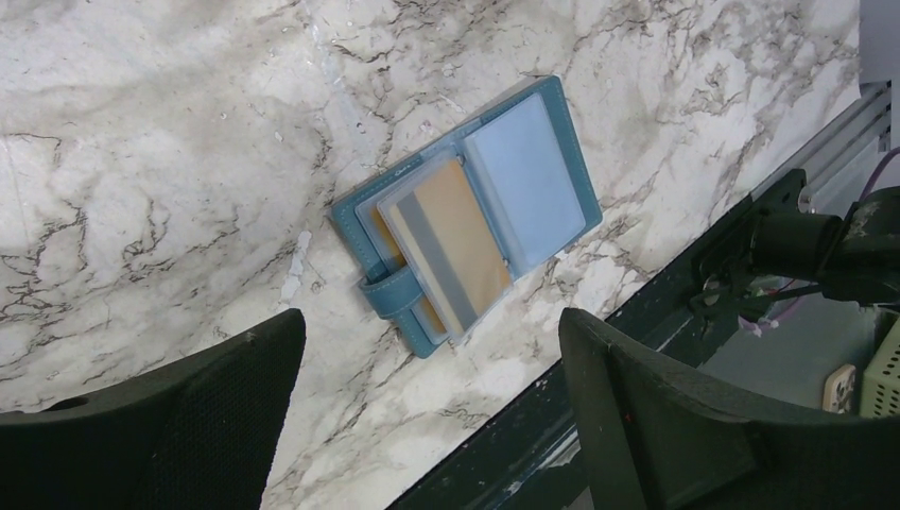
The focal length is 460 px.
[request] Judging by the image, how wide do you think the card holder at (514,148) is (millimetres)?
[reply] 97 mm
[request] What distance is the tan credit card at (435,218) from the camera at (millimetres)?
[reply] 241 mm
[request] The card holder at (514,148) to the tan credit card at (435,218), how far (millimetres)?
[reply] 68 mm
